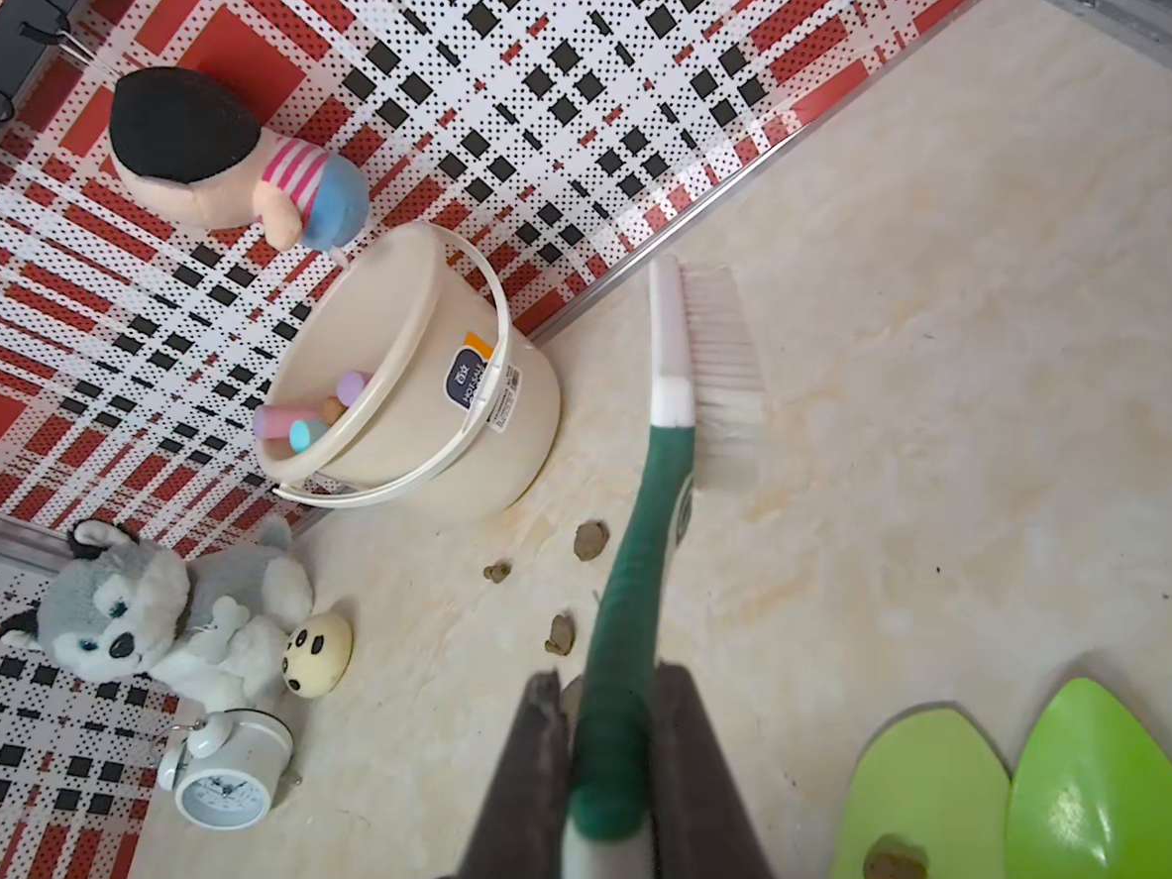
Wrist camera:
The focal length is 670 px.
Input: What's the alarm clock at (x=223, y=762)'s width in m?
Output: It measures about 0.10 m.
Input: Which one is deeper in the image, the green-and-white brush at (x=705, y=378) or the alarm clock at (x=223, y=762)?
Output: The alarm clock is farther.
